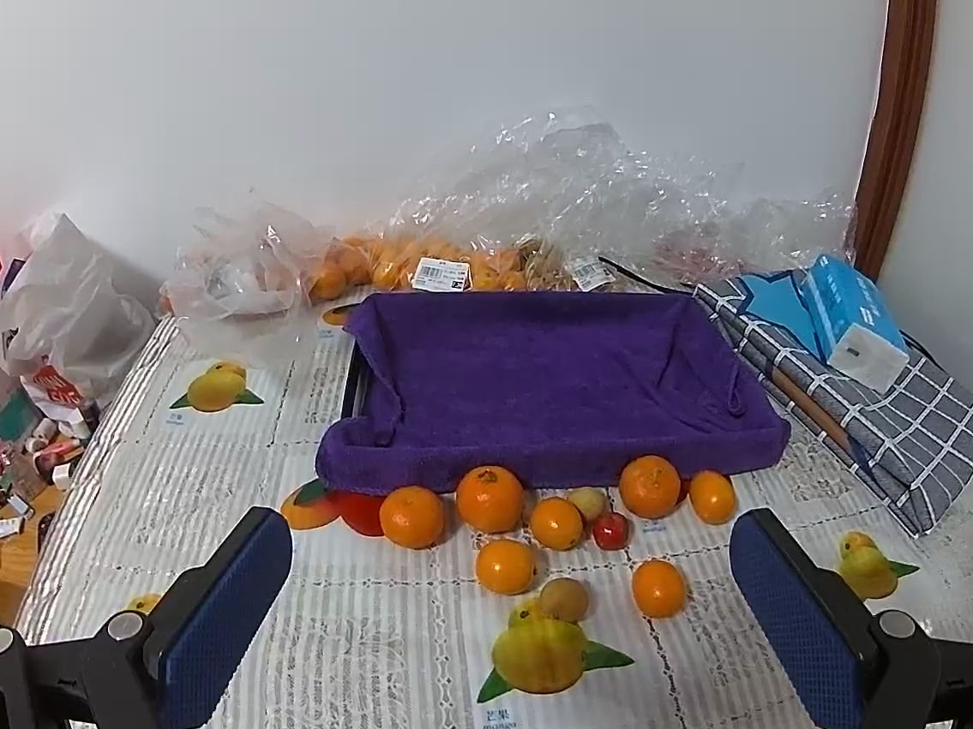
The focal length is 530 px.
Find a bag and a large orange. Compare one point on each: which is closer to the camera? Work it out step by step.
Bag: at (61, 329), depth ≈ 43.4 cm
Large orange: at (651, 487), depth ≈ 32.8 cm
Depths: 32.8 < 43.4
Closer to the camera: large orange
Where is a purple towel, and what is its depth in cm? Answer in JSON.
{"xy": [552, 387], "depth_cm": 44.1}
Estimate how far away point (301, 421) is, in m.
0.395
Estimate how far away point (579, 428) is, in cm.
40.3
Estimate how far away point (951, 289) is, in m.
0.541
